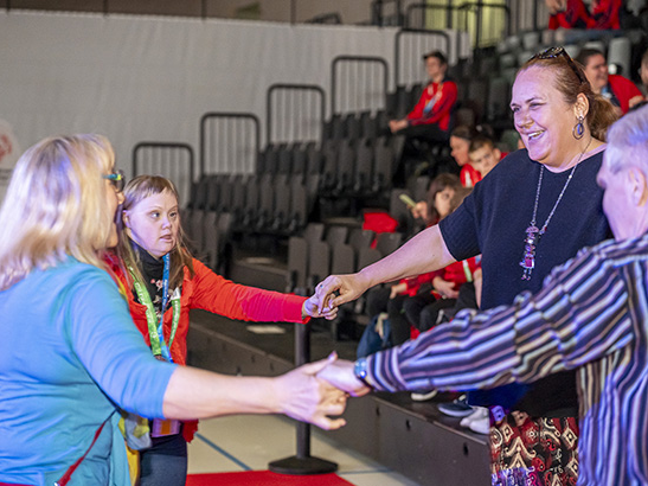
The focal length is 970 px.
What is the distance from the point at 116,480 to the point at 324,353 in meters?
4.17

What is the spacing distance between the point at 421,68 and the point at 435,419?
28.5 feet

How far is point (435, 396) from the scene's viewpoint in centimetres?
504

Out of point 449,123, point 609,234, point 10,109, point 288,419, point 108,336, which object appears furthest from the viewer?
point 10,109

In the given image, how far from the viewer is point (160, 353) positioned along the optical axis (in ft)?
9.11

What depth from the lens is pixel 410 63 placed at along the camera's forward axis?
1267 centimetres

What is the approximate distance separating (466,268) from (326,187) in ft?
15.1

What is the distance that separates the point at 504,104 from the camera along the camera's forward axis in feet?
27.3

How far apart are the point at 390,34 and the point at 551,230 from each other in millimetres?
10721

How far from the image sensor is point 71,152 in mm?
1854

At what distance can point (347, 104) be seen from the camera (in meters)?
12.7

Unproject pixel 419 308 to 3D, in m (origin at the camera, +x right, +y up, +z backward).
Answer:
(0.52, -0.36, -5.22)

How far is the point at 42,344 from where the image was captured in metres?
1.81

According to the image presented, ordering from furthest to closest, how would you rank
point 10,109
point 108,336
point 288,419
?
point 10,109 > point 288,419 > point 108,336

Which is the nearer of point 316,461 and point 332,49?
point 316,461

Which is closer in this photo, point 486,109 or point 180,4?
point 486,109

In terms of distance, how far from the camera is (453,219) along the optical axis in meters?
2.73

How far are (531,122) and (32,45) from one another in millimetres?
10214

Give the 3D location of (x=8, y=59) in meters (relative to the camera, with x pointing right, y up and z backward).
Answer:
(-3.74, 2.17, -11.49)

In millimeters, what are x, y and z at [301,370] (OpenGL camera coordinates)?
(-43, -246, -1865)

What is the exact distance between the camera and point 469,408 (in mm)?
4614

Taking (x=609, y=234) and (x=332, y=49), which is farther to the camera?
(x=332, y=49)

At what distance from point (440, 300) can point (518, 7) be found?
7650 mm
